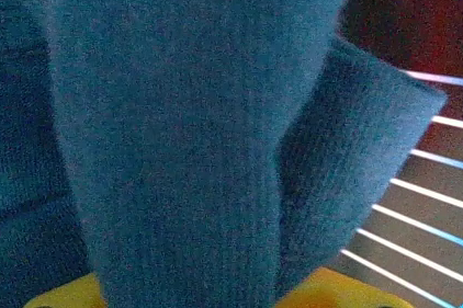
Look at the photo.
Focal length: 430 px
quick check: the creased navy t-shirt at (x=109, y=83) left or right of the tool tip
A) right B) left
B) left
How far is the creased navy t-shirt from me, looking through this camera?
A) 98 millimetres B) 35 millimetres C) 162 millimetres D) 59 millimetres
D) 59 millimetres
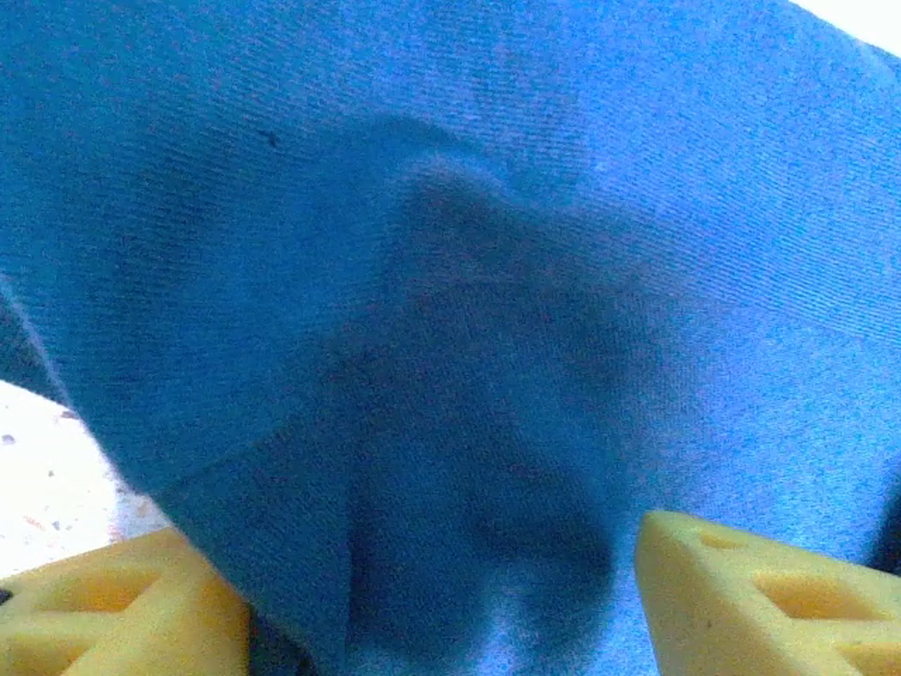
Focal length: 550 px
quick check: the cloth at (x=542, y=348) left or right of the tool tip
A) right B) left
A) right
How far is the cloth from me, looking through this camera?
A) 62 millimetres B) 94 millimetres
B) 94 millimetres
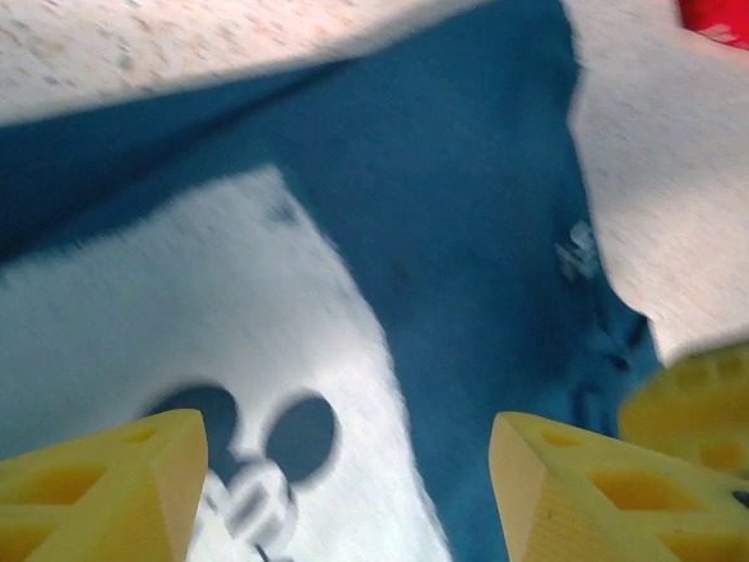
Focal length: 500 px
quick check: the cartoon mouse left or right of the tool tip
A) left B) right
A) left
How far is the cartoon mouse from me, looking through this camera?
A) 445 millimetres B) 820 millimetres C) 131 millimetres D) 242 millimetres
C) 131 millimetres
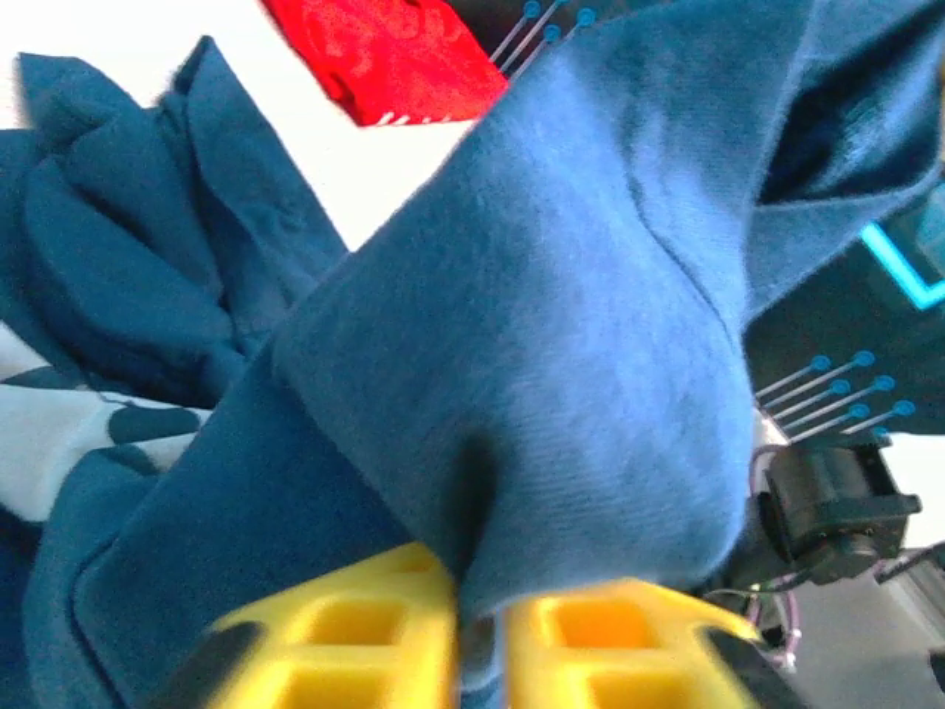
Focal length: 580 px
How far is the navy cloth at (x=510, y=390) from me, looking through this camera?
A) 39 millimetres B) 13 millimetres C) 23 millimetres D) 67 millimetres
D) 67 millimetres
